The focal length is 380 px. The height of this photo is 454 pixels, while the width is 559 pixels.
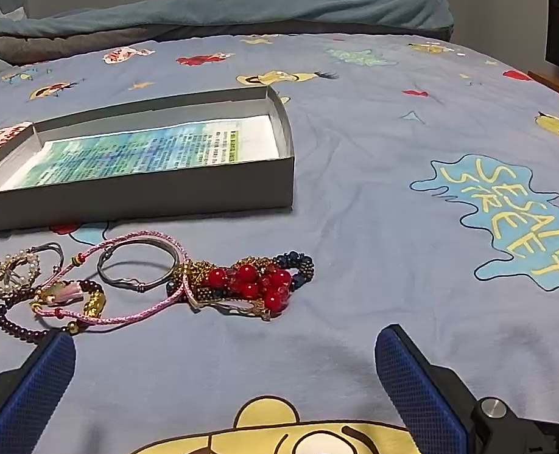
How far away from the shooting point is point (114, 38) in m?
1.02

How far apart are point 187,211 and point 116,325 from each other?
0.332 feet

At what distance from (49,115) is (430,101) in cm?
56.4

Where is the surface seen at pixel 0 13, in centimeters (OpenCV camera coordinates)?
(-149.8, -122.4, 139.9)

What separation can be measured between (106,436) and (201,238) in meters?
0.13

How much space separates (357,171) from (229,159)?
0.355ft

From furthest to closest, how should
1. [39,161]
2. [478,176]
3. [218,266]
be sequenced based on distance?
[39,161] → [478,176] → [218,266]

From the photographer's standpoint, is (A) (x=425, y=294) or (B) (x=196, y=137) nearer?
(A) (x=425, y=294)

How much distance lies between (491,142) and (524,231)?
0.509 feet

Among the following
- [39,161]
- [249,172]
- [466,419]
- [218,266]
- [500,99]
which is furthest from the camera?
[500,99]

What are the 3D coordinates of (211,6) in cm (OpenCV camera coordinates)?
(-19.4, -70.9, 104.2)

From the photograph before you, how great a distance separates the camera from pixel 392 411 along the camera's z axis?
0.422 feet

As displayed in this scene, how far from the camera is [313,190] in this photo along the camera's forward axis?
267 mm

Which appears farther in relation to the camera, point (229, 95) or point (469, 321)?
point (229, 95)

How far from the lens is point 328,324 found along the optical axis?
0.540 ft

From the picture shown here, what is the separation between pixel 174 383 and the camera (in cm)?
14.0

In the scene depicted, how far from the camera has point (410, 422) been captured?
8.9cm

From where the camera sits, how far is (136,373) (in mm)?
142

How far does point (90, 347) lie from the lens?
0.15 meters

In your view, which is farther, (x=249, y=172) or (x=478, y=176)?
(x=478, y=176)

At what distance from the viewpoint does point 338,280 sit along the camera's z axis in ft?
0.62

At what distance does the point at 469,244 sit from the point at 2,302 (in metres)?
0.29

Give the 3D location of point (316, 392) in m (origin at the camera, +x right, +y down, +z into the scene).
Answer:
(0.016, 0.064, 0.137)
